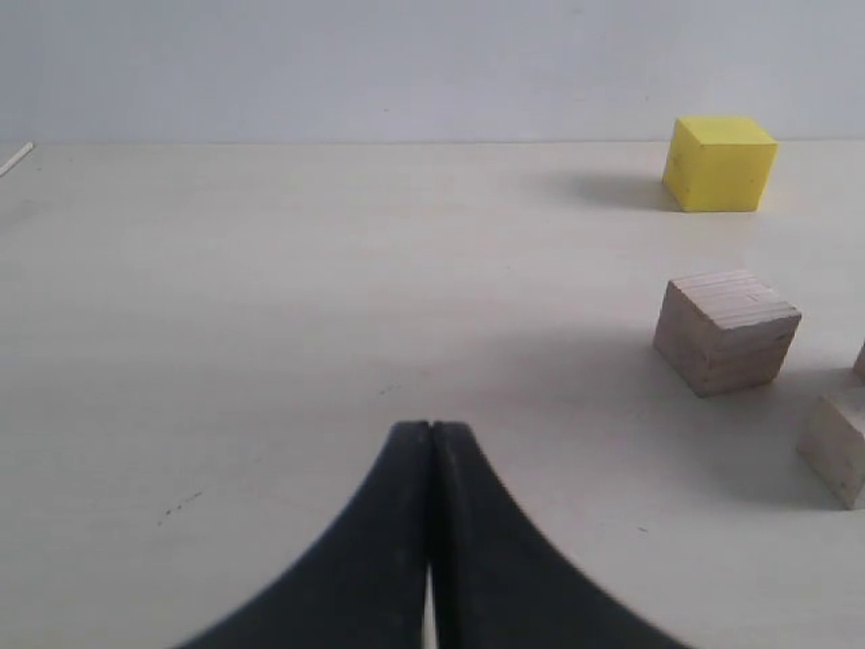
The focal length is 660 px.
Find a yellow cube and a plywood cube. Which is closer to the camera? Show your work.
Yellow cube: pixel (722, 156), depth ≈ 51.6 cm
Plywood cube: pixel (725, 330), depth ≈ 34.7 cm
Comparison: 34.7 < 51.6
Closer: plywood cube
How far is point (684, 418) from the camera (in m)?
0.36
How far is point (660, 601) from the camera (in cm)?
27.9
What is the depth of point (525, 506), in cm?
31.7
